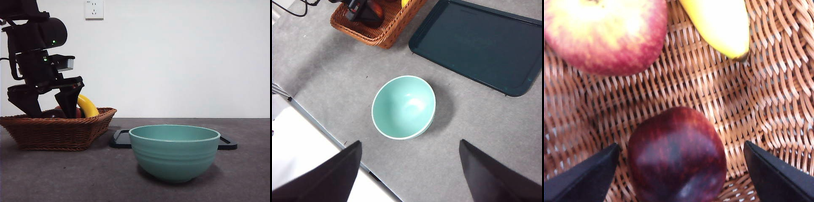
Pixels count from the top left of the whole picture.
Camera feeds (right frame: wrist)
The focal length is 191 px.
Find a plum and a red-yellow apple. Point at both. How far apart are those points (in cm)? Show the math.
Plum: pixel (677, 155), depth ≈ 9.7 cm
Red-yellow apple: pixel (603, 35), depth ≈ 9.3 cm
Difference in the image plane ≈ 6.9 cm
Depth difference = 9.7 − 9.3 = 0.4 cm
Total distance = √(difference in the image plane² + depth difference²) = √(6.9² + 0.4²) = 6.9 cm
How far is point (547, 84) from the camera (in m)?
0.13
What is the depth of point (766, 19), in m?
0.13
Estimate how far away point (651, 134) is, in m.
0.10
